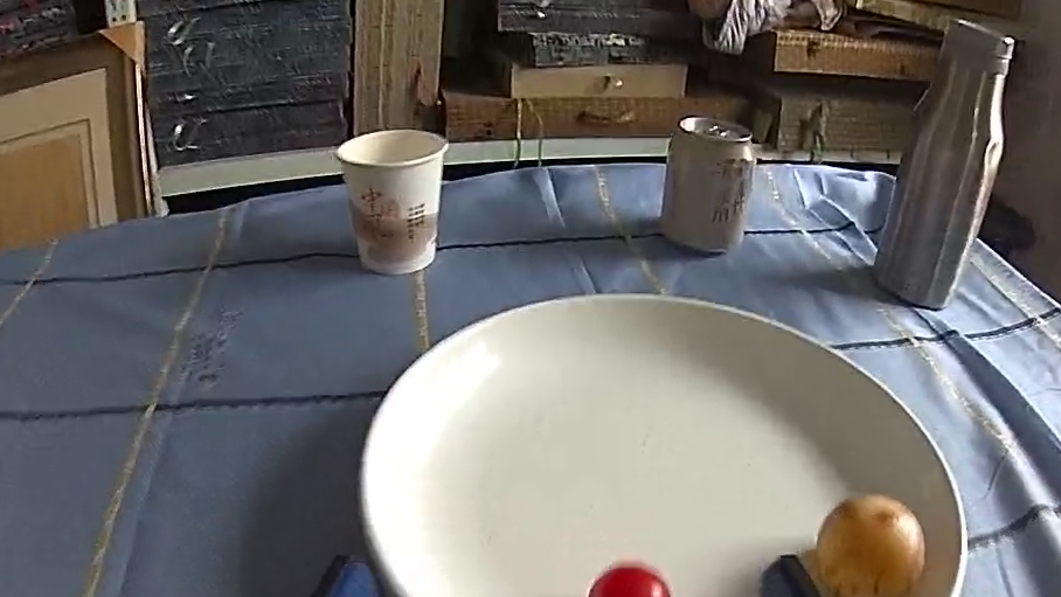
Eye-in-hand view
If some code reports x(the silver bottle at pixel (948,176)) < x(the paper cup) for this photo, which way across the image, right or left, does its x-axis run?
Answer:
Left.
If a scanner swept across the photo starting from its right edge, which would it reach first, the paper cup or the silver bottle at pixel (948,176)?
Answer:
The silver bottle.
